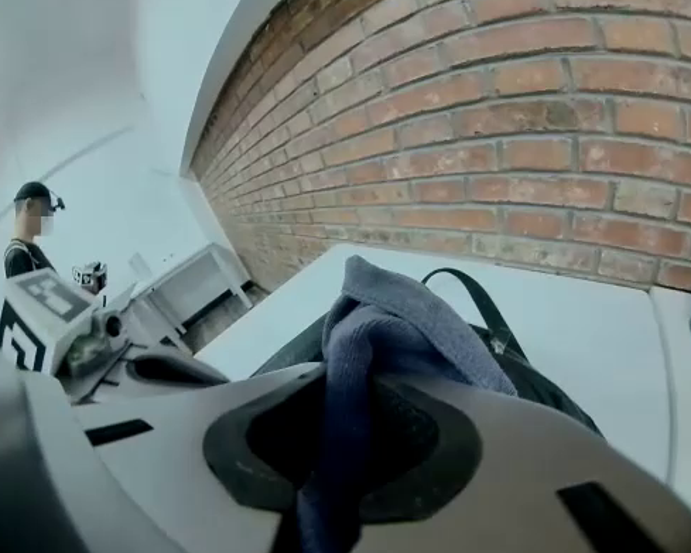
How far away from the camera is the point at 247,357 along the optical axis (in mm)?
420

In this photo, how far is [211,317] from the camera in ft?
7.054

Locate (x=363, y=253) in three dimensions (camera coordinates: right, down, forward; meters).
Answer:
(0.053, -0.065, 0.609)

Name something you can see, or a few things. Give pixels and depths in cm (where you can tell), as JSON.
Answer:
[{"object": "dark blue cloth", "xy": [385, 318], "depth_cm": 10.2}, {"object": "backpack", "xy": [554, 389]}, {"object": "person", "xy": [27, 235]}]

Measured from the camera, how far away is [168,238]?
1757 millimetres

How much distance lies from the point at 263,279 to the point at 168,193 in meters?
1.312

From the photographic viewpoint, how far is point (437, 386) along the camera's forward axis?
0.266 ft

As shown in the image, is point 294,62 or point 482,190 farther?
point 294,62

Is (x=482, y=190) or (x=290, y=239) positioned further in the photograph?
(x=290, y=239)

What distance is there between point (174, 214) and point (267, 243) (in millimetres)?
1373

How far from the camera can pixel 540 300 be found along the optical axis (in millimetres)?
288

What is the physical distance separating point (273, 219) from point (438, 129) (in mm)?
872

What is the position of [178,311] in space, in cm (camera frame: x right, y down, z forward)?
(-184.0, 42.1, 200.6)

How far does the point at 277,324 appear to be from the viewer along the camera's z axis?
1.572ft

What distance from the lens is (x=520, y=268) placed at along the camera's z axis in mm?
354

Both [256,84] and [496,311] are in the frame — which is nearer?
[496,311]

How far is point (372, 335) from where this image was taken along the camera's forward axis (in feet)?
0.321

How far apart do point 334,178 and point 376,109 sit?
0.770 feet
